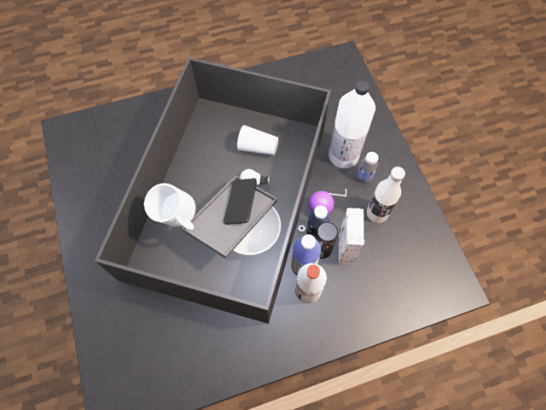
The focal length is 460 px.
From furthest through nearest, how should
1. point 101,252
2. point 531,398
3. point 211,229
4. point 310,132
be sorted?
1. point 531,398
2. point 310,132
3. point 211,229
4. point 101,252

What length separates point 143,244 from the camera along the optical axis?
1.224 metres

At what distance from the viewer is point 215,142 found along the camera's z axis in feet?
4.437

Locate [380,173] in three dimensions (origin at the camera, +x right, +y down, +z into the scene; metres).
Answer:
(0.307, -0.089, 1.313)

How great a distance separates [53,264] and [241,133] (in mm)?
1379

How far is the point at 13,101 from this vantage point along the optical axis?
8.375 feet

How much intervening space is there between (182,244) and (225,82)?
47.0 cm

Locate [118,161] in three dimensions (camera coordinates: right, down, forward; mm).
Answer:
(-441, -123, 1329)

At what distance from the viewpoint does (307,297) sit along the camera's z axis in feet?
3.631

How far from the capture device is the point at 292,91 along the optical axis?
49.71 inches

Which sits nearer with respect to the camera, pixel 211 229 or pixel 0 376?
pixel 211 229

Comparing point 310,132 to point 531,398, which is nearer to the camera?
point 310,132

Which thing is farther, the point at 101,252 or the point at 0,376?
the point at 0,376

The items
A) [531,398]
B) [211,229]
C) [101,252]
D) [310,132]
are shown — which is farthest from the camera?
[531,398]

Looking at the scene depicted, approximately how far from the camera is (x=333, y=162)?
1321 mm

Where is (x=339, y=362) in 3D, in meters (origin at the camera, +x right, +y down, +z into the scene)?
(0.286, 0.679, 1.994)

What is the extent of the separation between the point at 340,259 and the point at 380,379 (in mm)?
1047

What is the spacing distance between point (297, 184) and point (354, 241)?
300 mm

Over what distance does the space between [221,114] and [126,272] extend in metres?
0.569

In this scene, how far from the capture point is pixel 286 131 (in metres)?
1.367

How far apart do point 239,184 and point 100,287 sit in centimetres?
43.7

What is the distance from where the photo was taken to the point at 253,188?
1.187m

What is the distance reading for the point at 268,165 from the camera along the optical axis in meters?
1.321
